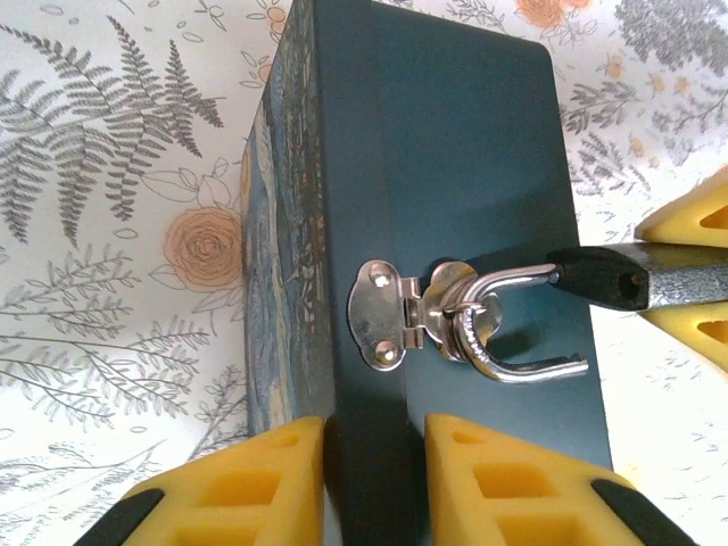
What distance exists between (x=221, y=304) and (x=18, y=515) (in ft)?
0.352

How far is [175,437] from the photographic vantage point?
189mm

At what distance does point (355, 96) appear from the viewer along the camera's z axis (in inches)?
3.81

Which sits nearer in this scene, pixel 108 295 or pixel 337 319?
pixel 337 319

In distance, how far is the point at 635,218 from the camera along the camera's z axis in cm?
31.2

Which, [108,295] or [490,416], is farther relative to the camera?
[108,295]

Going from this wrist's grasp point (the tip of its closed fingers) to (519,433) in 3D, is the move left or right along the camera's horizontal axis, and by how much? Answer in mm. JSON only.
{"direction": "right", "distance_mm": 33}

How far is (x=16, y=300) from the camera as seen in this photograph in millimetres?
178

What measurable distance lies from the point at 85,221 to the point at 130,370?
0.068m

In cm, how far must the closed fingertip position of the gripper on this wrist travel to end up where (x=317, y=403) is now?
1.4

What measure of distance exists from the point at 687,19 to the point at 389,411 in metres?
0.468

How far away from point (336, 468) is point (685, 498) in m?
0.307

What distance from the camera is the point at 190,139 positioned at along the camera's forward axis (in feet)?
0.700

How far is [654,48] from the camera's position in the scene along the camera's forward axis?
35.6 centimetres

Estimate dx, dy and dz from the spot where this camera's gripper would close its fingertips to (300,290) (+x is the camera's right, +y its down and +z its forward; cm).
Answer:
(-1.8, -3.0, 1.4)

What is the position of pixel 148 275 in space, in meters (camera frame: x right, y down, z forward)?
(-0.098, 0.001, 0.196)

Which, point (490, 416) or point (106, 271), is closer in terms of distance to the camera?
point (490, 416)

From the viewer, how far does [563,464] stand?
0.068 meters

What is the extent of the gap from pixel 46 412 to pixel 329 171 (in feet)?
0.539

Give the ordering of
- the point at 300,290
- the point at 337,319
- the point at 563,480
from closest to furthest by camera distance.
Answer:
1. the point at 563,480
2. the point at 337,319
3. the point at 300,290

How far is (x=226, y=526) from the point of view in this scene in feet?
0.192

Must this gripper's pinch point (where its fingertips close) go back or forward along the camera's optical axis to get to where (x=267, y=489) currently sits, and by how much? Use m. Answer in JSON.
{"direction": "back", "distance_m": 0.023}

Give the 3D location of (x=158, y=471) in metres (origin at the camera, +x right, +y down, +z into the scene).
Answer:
(-0.088, 0.083, 0.184)

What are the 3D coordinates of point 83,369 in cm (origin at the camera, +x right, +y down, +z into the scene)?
(-11.7, 3.9, 18.1)

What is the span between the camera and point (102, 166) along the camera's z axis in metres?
0.198

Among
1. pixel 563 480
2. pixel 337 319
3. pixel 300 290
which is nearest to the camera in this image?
pixel 563 480

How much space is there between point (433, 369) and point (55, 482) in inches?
6.57
